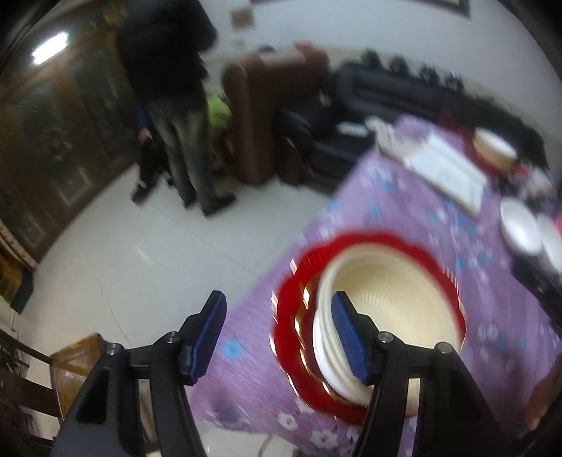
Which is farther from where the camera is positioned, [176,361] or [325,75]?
[325,75]

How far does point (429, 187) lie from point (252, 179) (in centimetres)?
118.1

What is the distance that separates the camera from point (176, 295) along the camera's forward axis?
1.01 meters

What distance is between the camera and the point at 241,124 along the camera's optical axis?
1.09m

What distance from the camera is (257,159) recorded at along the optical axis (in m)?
1.24

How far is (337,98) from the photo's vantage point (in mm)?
1257

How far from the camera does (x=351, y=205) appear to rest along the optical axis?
0.994 ft

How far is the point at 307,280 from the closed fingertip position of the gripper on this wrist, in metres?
0.06

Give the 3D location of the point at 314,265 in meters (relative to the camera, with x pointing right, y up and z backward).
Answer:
(0.033, -0.025, -0.194)

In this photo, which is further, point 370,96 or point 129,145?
point 129,145

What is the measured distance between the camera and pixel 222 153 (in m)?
1.37

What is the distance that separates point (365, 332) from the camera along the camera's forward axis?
0.256ft

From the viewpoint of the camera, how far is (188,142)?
3.087ft

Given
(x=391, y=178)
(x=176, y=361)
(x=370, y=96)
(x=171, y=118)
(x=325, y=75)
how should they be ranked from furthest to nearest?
(x=325, y=75), (x=370, y=96), (x=171, y=118), (x=391, y=178), (x=176, y=361)

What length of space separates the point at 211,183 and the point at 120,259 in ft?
2.80

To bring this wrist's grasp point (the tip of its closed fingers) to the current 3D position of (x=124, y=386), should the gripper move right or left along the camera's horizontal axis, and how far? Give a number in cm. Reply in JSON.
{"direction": "left", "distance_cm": 5.2}

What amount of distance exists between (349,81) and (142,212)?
1859 mm

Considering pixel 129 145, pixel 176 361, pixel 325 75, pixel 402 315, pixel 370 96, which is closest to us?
pixel 176 361

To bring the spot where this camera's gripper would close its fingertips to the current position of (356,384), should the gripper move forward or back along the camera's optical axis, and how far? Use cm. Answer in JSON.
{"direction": "back", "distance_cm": 4.0}

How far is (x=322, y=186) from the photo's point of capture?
1291 millimetres

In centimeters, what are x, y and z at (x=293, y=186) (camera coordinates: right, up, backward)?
(10.0, 34.2, -142.1)

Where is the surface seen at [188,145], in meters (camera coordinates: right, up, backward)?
(-0.450, 0.464, -0.952)

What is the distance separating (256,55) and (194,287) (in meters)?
1.31

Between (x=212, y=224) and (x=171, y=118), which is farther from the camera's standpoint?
(x=212, y=224)

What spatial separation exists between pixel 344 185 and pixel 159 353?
13.19 inches

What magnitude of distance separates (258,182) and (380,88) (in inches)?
42.03

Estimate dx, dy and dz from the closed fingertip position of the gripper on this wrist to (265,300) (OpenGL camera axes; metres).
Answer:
(-0.012, -0.026, -0.073)
